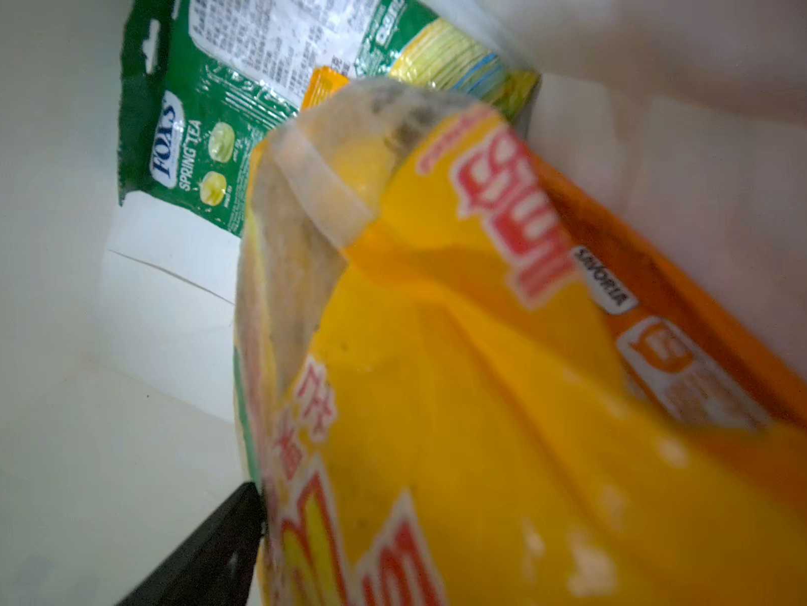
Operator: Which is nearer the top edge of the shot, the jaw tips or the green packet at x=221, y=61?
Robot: The green packet at x=221, y=61
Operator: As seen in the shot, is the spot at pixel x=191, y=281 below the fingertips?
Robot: No
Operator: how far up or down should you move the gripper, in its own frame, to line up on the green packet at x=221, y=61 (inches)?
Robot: 4.4 inches up
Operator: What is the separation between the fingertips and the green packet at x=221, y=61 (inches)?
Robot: About 7.3 inches
